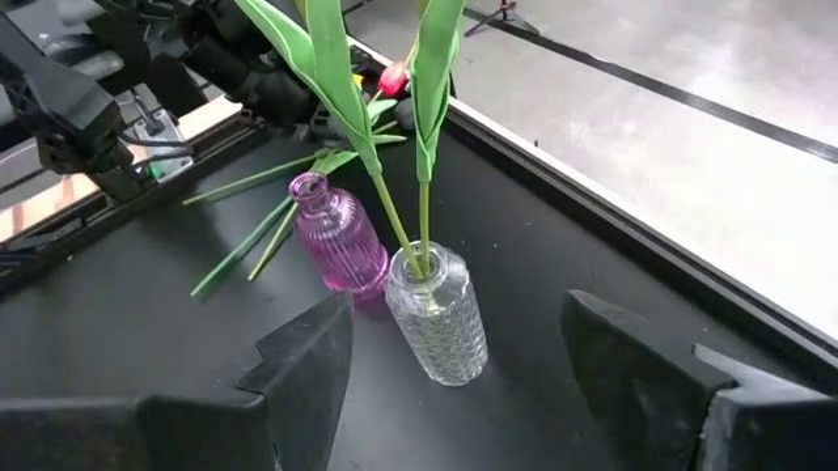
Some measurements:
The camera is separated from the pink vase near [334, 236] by 34.0 centimeters.
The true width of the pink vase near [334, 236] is 5.6 centimeters.
